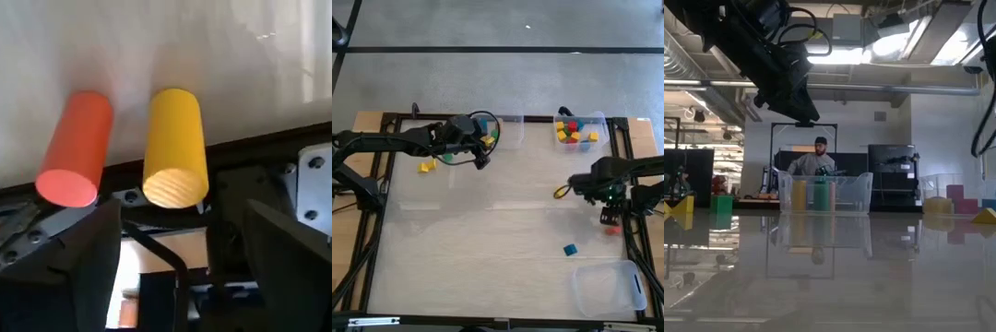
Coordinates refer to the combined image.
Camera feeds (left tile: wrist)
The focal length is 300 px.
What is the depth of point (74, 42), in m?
0.152
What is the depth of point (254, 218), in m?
0.091
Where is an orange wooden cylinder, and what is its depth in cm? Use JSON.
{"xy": [77, 149], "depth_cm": 14.3}
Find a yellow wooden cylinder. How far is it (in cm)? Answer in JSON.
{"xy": [174, 145], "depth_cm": 13.7}
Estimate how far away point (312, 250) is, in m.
0.066
